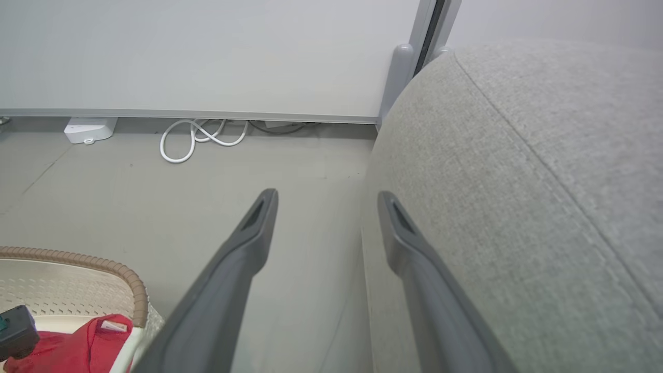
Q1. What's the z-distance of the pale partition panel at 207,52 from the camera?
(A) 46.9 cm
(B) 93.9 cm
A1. A

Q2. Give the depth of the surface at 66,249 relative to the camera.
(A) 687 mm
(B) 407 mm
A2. B

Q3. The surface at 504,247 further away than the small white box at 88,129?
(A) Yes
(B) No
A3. B

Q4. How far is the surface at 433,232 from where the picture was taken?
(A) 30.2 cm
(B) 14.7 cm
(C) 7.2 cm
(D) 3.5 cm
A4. B

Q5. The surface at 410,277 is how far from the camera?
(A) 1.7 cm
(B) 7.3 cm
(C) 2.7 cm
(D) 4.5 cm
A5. B

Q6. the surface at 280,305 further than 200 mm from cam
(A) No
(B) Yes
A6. B

